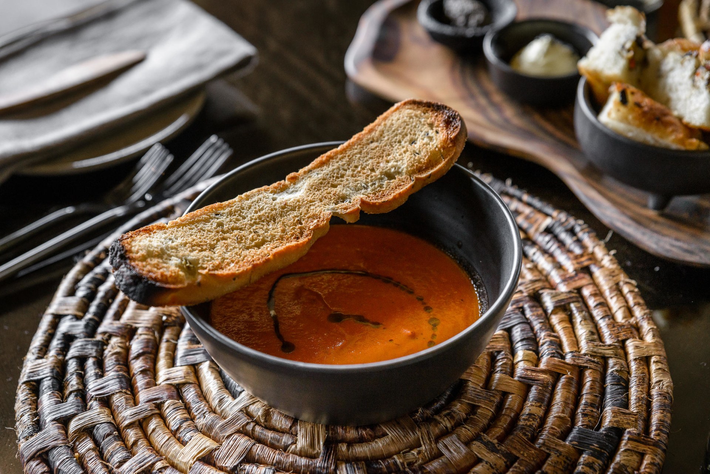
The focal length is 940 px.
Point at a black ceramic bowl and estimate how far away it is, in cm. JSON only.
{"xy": [398, 378], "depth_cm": 38.0}
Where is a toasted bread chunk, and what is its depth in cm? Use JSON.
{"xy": [289, 210], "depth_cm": 44.9}
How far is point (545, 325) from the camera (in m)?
0.468
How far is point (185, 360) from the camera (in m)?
0.458
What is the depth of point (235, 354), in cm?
37.9
